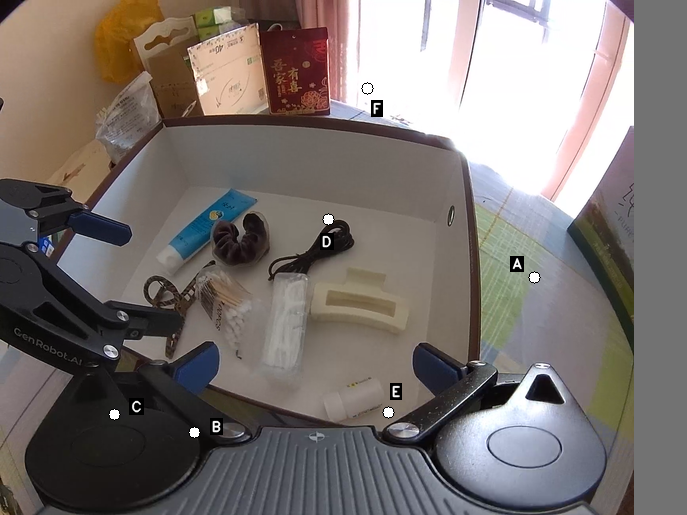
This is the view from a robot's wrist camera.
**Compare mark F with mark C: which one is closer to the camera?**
mark C

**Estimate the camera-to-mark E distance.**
about 21.9 centimetres

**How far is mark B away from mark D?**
about 29.8 centimetres

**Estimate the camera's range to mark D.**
about 33.4 centimetres

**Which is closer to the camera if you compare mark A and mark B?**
mark B

